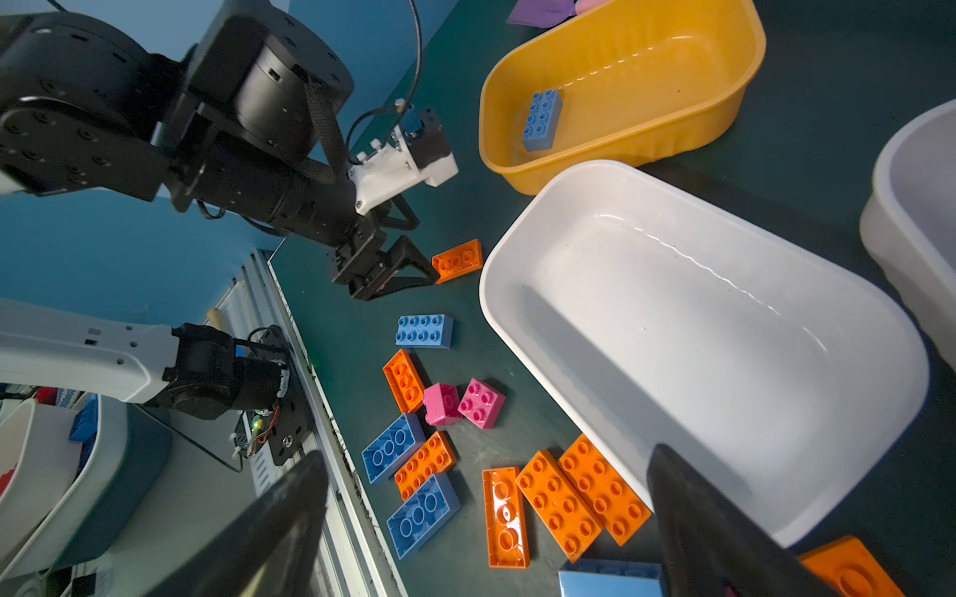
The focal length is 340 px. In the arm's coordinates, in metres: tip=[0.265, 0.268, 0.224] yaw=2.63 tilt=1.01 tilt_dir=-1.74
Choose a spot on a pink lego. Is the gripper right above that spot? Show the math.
Pink lego: at (483, 401)
Going straight down, the gripper lands at: (602, 454)
Error right in the image ≈ -0.097 m
Error up in the image ≈ 0.042 m
Image right, in the arm's axes = (cos(yaw), sin(yaw)) = (cos(2.63), sin(2.63)) = (-0.872, 0.490)
Image up, in the arm's axes = (-sin(yaw), cos(yaw)) = (-0.490, -0.872)
Move = error right × image right + error up × image up = -0.097 × (-0.872, 0.490) + 0.042 × (-0.490, -0.872) = (0.064, -0.084) m
Goal = tip + move = (0.265, 0.268) + (0.064, -0.084) = (0.329, 0.184) m
Length of the move = √(0.064² + (-0.084)²) = 0.106 m
Lined up (within 0.02 m)? 0.106 ≥ 0.02, so no
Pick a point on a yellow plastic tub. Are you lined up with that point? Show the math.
Yellow plastic tub: at (652, 67)
Going straight down, the gripper lands at: (602, 454)
Error right in the image ≈ 0.110 m
Error up in the image ≈ 0.348 m
Image right, in the arm's axes = (cos(yaw), sin(yaw)) = (cos(2.63), sin(2.63)) = (-0.872, 0.490)
Image up, in the arm's axes = (-sin(yaw), cos(yaw)) = (-0.490, -0.872)
Move = error right × image right + error up × image up = 0.110 × (-0.872, 0.490) + 0.348 × (-0.490, -0.872) = (-0.266, -0.250) m
Goal = tip + move = (0.265, 0.268) + (-0.266, -0.250) = (-0.001, 0.018) m
Length of the move = √((-0.266)² + (-0.250)²) = 0.365 m
Lined up (within 0.02 m)? 0.365 ≥ 0.02, so no
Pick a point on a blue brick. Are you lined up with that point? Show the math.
Blue brick: at (545, 102)
Going straight down, the gripper lands at: (602, 454)
Error right in the image ≈ -0.003 m
Error up in the image ≈ 0.342 m
Image right, in the arm's axes = (cos(yaw), sin(yaw)) = (cos(2.63), sin(2.63)) = (-0.872, 0.490)
Image up, in the arm's axes = (-sin(yaw), cos(yaw)) = (-0.490, -0.872)
Move = error right × image right + error up × image up = -0.003 × (-0.872, 0.490) + 0.342 × (-0.490, -0.872) = (-0.165, -0.300) m
Goal = tip + move = (0.265, 0.268) + (-0.165, -0.300) = (0.100, -0.032) m
Length of the move = √((-0.165)² + (-0.300)²) = 0.342 m
Lined up (within 0.02 m)? 0.342 ≥ 0.02, so no
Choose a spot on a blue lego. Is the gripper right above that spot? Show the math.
Blue lego: at (423, 515)
Going straight down, the gripper lands at: (602, 454)
Error right in the image ≈ -0.159 m
Error up in the image ≈ -0.043 m
Image right, in the arm's axes = (cos(yaw), sin(yaw)) = (cos(2.63), sin(2.63)) = (-0.872, 0.490)
Image up, in the arm's axes = (-sin(yaw), cos(yaw)) = (-0.490, -0.872)
Move = error right × image right + error up × image up = -0.159 × (-0.872, 0.490) + (-0.043) × (-0.490, -0.872) = (0.160, -0.040) m
Goal = tip + move = (0.265, 0.268) + (0.160, -0.040) = (0.425, 0.228) m
Length of the move = √(0.160² + (-0.040)²) = 0.165 m
Lined up (within 0.02 m)? 0.165 ≥ 0.02, so no
